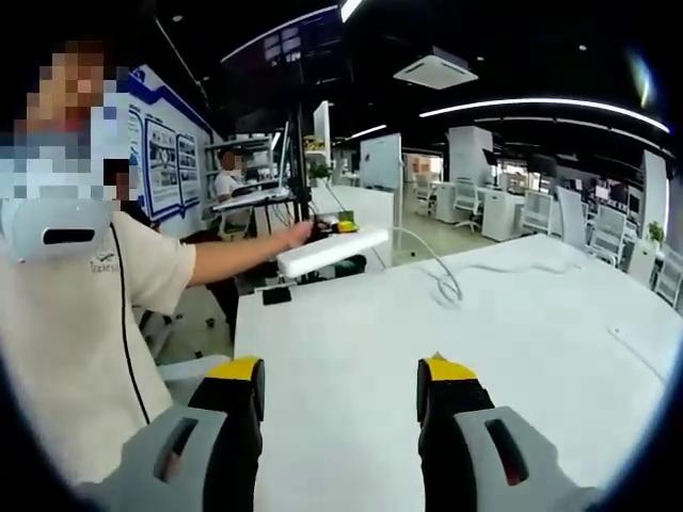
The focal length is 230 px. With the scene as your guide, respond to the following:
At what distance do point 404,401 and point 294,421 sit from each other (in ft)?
0.357

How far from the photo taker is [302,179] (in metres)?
0.855

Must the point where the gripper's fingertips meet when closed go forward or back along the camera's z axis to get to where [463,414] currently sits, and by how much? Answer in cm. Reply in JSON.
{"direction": "back", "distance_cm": 6.0}

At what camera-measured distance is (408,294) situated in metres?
0.373

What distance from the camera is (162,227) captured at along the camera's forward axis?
193.1cm

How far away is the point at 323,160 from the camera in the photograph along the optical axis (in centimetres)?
305.1

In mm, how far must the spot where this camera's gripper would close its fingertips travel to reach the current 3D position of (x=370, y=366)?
127

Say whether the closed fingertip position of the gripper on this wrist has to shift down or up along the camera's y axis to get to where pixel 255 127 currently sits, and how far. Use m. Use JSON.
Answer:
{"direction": "up", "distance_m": 0.793}

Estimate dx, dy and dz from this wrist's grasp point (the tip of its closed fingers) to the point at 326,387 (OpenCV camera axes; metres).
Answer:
(-0.027, 0.078, 0.080)

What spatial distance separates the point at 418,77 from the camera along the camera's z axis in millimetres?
2308

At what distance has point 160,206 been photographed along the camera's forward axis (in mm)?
1888

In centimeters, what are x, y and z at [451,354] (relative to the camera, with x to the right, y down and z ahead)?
(13.6, 11.7, 23.4)

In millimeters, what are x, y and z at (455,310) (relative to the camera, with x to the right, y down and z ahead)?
(181, 81, 317)

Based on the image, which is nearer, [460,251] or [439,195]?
[460,251]

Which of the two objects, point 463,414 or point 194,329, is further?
point 194,329

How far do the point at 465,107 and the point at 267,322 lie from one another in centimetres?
499.0

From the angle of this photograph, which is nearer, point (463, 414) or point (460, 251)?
point (463, 414)

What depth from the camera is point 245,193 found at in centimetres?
91.0

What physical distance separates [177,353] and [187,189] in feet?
8.999

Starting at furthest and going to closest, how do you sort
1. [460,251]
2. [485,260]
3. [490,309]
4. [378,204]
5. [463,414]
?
[460,251] → [378,204] → [485,260] → [490,309] → [463,414]

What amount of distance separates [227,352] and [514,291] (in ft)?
4.637

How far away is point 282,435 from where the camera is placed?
15.1cm

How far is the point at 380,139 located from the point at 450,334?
2524 mm

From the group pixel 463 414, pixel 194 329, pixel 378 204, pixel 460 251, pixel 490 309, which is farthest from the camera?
pixel 460 251

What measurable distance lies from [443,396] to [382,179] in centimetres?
256.0

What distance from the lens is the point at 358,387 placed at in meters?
0.206

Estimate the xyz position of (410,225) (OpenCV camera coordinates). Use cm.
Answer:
(123.3, -60.3, 383.3)
